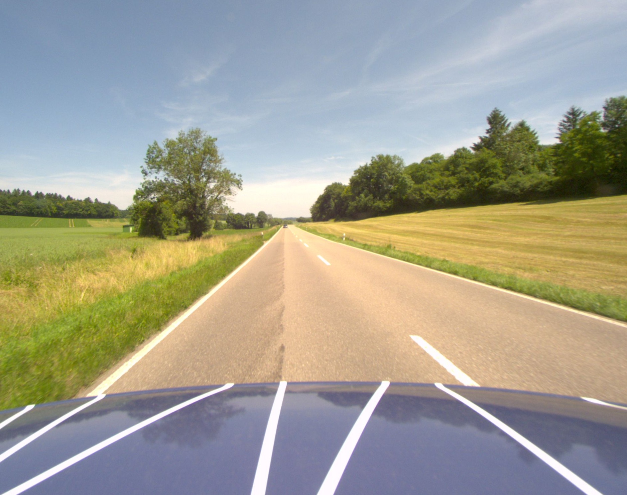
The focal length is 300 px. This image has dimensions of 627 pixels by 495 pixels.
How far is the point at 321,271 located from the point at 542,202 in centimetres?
7008

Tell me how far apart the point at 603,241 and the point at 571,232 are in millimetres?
8409

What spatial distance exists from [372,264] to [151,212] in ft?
194

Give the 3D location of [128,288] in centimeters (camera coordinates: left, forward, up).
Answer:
(671, 1035, -146)

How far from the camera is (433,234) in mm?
44138

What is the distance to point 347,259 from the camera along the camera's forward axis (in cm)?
1522

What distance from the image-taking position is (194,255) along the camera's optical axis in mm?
19428

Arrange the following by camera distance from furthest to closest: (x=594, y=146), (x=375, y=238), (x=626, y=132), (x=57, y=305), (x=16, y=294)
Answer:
(x=594, y=146)
(x=626, y=132)
(x=375, y=238)
(x=16, y=294)
(x=57, y=305)

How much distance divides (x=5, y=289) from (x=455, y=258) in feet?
78.8

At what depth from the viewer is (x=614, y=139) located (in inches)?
2196

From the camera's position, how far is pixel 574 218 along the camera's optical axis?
4237 cm

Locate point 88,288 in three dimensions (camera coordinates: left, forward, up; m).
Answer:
(7.53, 9.40, -1.36)

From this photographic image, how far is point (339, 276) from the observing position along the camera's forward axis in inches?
398

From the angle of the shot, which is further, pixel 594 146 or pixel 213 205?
pixel 594 146

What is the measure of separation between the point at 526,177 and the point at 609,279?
76223 mm

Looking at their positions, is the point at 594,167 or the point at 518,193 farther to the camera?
the point at 518,193

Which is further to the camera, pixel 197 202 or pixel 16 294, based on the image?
pixel 197 202

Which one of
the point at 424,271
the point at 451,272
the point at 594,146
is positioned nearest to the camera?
the point at 451,272

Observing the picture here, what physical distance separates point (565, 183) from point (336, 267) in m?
74.7

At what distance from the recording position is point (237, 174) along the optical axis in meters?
59.3

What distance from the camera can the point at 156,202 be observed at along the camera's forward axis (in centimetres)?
5914

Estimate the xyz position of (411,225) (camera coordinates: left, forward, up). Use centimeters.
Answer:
(-1834, 6082, 437)

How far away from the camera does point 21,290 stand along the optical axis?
28.7 ft
